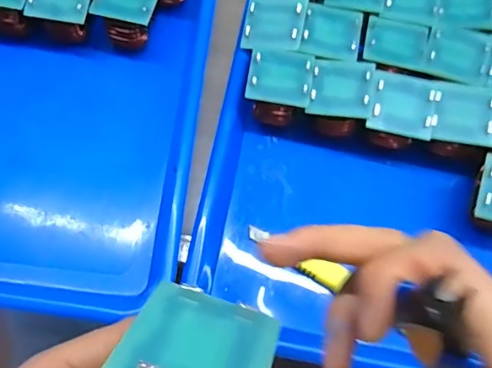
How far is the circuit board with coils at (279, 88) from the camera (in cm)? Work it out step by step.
Opposite edges: (279, 51), (279, 127)
Physical size ≈ 5.9 cm
Apparent size = 127 - 51 = 76 px
Focal length ≈ 480 px
Distance = focal length * physical size / apparent size = 480 * 5.9 / 76 = 37.3 cm
